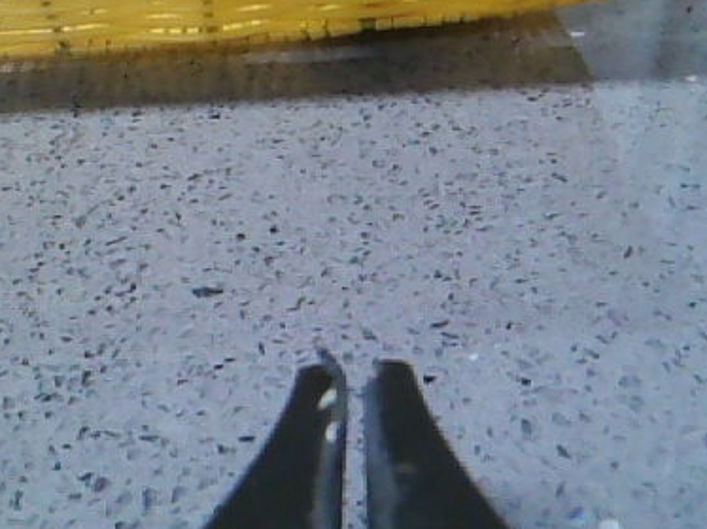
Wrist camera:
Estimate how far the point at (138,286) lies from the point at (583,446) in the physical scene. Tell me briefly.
roughly 94 mm

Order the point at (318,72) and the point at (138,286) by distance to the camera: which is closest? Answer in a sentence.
The nearer one is the point at (138,286).

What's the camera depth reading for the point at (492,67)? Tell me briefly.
About 258 mm.

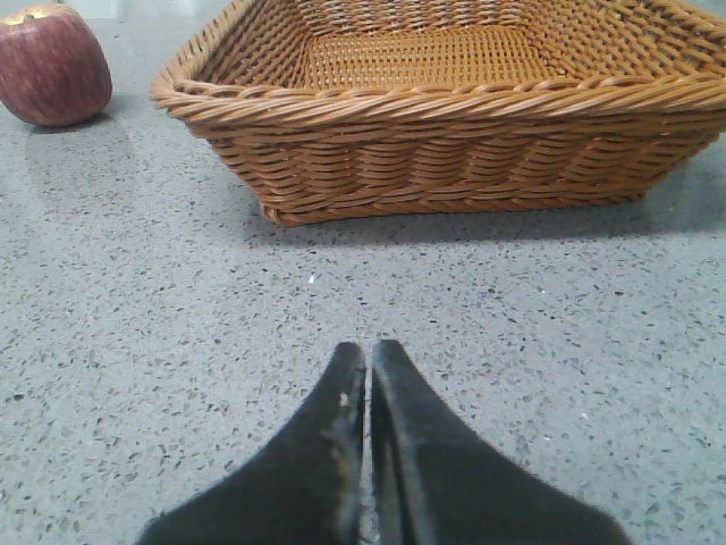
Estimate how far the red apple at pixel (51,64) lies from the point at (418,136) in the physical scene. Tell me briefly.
roughly 243 mm

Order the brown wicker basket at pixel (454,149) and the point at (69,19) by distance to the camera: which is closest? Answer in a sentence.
The nearer one is the brown wicker basket at pixel (454,149).

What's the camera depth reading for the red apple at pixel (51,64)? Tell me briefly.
About 324 mm.

